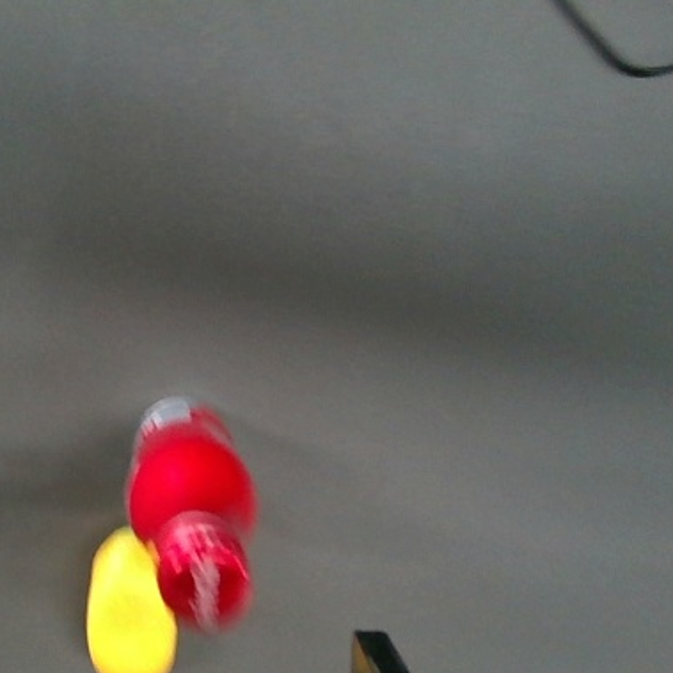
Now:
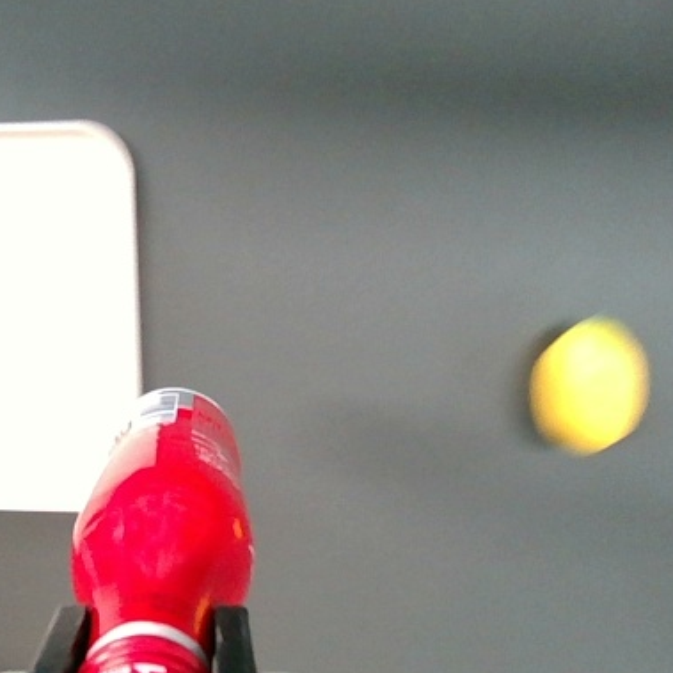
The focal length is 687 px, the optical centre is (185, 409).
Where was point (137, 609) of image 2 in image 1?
moved
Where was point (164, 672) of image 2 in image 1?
moved
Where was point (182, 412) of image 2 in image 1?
moved
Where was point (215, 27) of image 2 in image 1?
out of view
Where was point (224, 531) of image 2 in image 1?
moved
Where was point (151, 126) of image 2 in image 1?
out of view
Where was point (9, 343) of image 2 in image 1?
out of view
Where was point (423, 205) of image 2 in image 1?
out of view
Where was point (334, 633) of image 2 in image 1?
out of view
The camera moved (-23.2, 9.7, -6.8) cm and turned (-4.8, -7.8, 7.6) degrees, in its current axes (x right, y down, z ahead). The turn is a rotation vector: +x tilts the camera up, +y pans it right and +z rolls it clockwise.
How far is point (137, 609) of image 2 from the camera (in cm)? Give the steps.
Same point in image 1: it moved, so can't triangulate
Estimated depth ~ 14.1 cm
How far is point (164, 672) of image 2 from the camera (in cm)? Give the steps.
Same point in image 1: it moved, so can't triangulate
Estimated depth ~ 12.3 cm
